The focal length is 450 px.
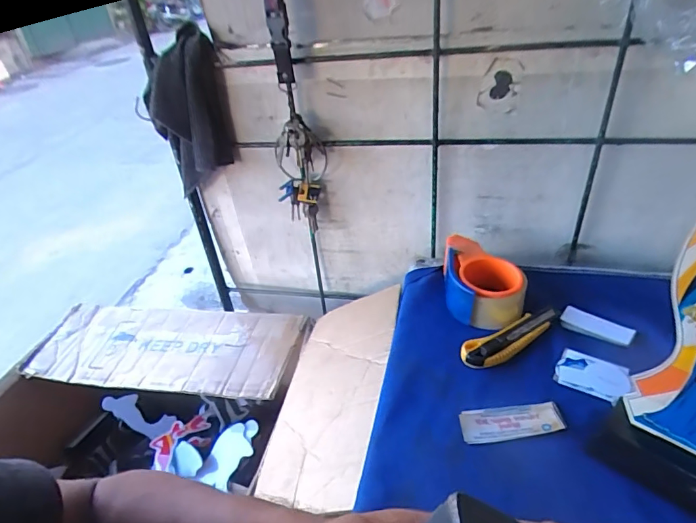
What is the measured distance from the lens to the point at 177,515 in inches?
11.51

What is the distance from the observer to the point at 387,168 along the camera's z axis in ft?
2.29

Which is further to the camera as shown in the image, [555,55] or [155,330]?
[155,330]

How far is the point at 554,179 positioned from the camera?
63.9 cm

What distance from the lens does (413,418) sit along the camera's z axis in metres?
0.50

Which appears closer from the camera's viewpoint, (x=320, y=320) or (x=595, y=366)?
(x=595, y=366)

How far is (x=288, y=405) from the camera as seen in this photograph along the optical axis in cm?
65.4

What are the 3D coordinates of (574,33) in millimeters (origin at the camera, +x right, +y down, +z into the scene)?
(266, -268, 534)

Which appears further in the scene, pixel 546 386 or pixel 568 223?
pixel 568 223

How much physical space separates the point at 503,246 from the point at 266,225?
413 mm

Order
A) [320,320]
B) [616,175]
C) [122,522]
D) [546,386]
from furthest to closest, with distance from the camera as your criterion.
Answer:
[320,320] > [616,175] > [546,386] > [122,522]

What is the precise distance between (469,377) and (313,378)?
0.24 m

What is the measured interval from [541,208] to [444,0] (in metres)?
0.32

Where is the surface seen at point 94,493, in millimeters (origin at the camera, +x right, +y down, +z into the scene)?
(-182, 167, 328)

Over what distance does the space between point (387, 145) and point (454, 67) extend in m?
0.14

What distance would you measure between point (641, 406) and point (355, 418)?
320 millimetres

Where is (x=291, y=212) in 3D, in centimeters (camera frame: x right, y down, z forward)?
(-9.6, -8.3, 77.0)

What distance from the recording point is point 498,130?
24.34 inches

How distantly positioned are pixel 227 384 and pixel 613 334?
0.56 m

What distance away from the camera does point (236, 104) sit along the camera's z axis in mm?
700

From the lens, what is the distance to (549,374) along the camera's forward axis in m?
0.53

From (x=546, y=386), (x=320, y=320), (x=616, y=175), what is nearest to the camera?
(x=546, y=386)

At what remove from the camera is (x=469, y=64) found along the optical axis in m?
0.58
